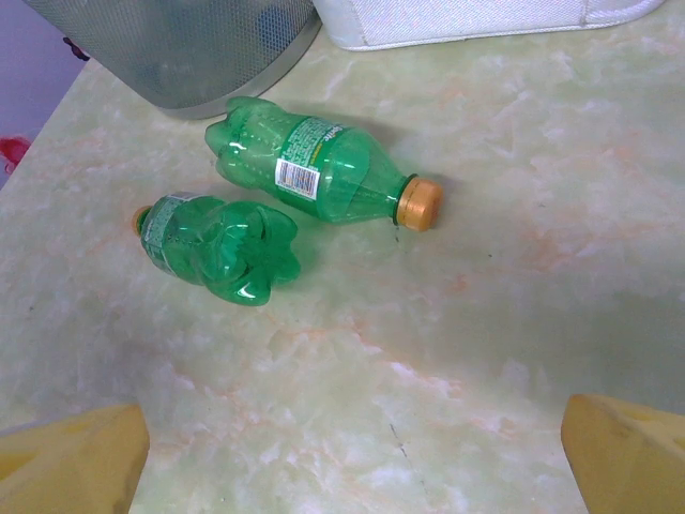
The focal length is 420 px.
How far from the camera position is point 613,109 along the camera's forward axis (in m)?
0.244

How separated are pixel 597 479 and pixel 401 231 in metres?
0.195

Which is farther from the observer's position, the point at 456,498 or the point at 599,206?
the point at 599,206

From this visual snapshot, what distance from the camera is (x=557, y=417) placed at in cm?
19.7

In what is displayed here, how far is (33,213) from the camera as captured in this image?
0.441 m

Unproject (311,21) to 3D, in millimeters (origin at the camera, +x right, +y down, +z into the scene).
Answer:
(-29, -205, 360)

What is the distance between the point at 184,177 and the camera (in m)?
0.369

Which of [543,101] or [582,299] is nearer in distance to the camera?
[582,299]

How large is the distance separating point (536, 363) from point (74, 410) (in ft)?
1.071

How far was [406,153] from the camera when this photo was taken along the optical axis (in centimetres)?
28.8

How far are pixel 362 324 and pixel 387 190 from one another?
82 millimetres

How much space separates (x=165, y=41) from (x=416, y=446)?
1.070ft

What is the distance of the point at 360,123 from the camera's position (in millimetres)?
314

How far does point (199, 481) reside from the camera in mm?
253

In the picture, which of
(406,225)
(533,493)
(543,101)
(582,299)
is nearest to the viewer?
(533,493)

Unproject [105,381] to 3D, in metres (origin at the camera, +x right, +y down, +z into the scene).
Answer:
(-0.182, 0.094, 0.313)

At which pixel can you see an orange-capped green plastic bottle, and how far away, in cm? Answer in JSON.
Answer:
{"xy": [321, 177], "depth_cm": 24.0}

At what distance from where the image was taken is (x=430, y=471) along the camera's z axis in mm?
208
